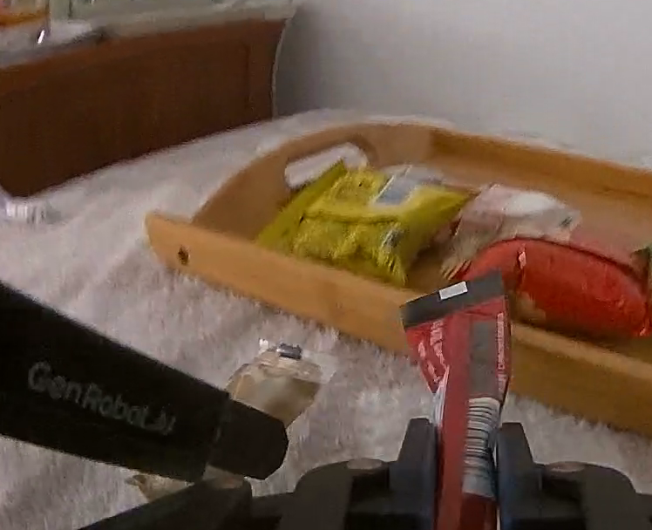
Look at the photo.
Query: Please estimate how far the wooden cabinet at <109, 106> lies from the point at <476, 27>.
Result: The distance is about 417 mm.
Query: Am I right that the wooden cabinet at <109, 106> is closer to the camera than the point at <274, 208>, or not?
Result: No.
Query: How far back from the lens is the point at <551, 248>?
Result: Around 241 mm.
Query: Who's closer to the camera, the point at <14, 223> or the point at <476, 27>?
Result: the point at <14, 223>
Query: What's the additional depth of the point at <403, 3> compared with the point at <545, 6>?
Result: Around 105 mm, I think.
